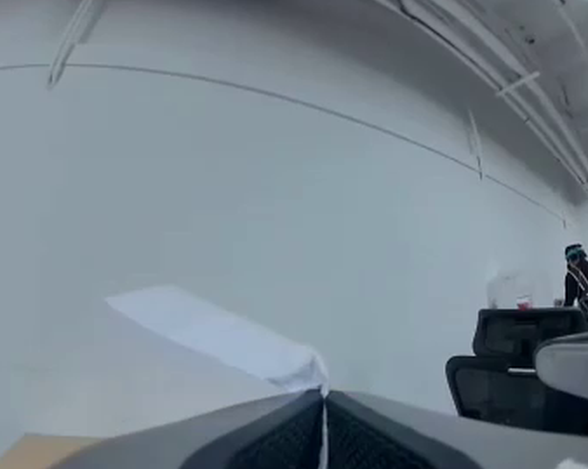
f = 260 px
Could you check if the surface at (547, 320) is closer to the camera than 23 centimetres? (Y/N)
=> N
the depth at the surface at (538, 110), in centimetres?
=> ~188.9 centimetres
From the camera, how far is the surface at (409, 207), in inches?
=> ~54.0 inches
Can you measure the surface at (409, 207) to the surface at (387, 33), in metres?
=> ~1.620 metres
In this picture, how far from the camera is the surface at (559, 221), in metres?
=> ~2.714 metres
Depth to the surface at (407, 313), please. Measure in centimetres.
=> ~117.6 centimetres
